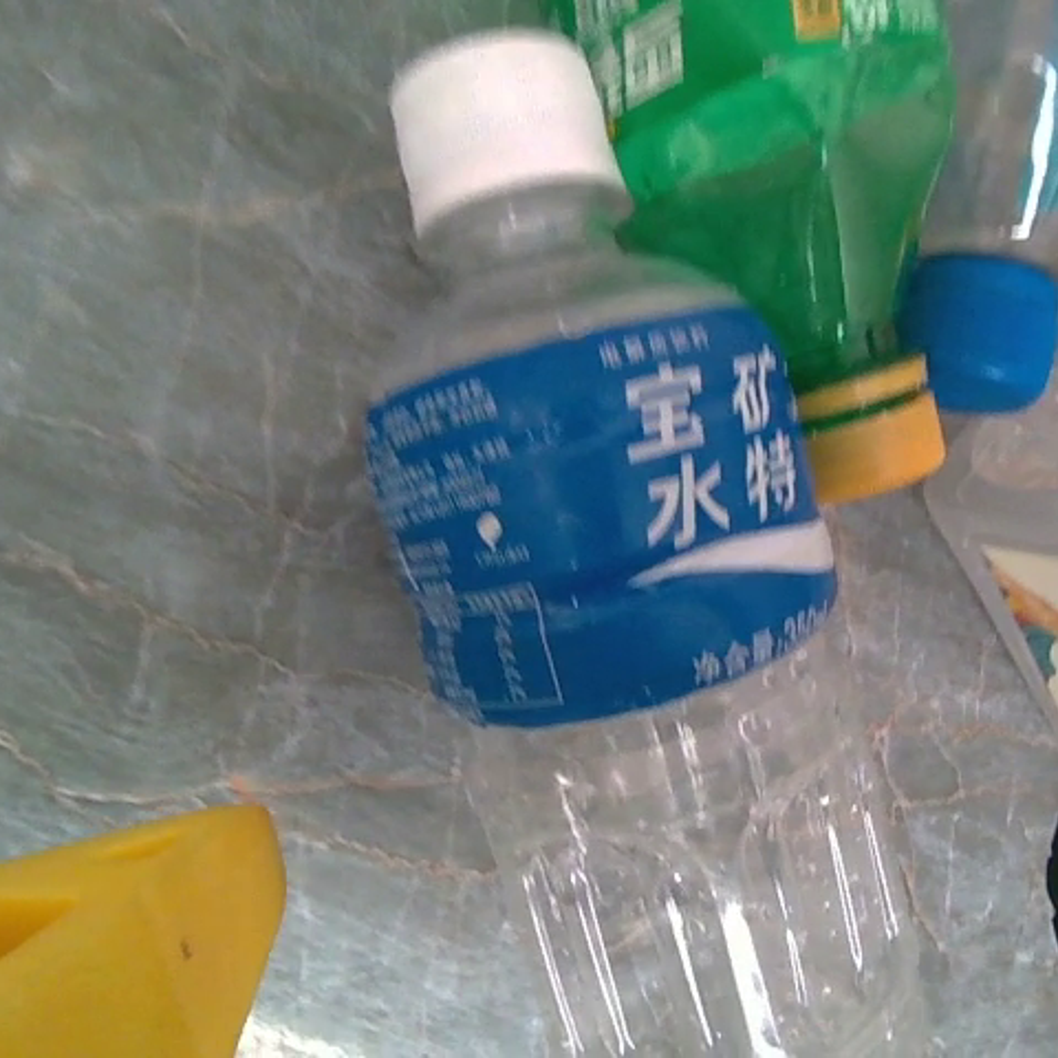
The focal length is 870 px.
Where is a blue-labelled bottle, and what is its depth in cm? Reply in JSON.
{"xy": [616, 554], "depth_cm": 10.2}
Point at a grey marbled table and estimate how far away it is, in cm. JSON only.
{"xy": [153, 441], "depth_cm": 13.9}
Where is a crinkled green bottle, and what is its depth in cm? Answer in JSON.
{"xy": [768, 155], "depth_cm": 12.2}
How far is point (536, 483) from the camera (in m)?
0.101
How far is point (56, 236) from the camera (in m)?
0.133
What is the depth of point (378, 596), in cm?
15.2
